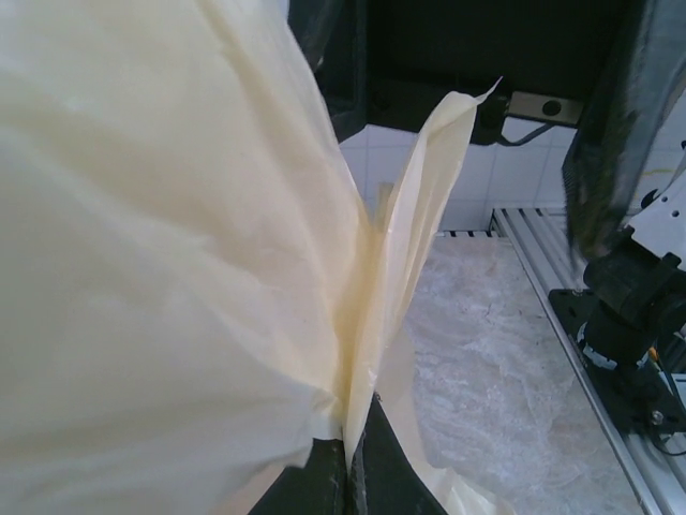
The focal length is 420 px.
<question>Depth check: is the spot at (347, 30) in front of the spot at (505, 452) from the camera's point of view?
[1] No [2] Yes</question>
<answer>2</answer>
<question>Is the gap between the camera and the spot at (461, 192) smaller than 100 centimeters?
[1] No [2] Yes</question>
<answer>2</answer>
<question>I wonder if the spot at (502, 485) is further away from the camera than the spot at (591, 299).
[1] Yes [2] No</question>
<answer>2</answer>
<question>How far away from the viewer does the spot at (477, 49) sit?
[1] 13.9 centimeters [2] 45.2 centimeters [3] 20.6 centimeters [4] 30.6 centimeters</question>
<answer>1</answer>
